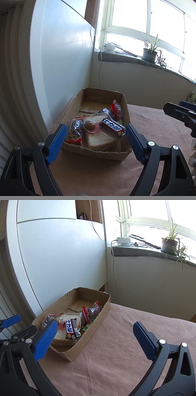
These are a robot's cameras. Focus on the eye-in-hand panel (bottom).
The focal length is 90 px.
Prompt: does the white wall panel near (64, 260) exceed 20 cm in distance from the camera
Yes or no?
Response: Yes.

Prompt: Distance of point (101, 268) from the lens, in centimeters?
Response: Estimated at 69.1 cm.

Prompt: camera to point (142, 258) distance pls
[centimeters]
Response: Approximately 56.5 cm.

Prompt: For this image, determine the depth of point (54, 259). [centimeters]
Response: It's about 32.2 cm away.

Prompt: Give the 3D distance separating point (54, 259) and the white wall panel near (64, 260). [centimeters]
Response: Roughly 5.5 cm in a straight line.

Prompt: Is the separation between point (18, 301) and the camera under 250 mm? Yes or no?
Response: No.

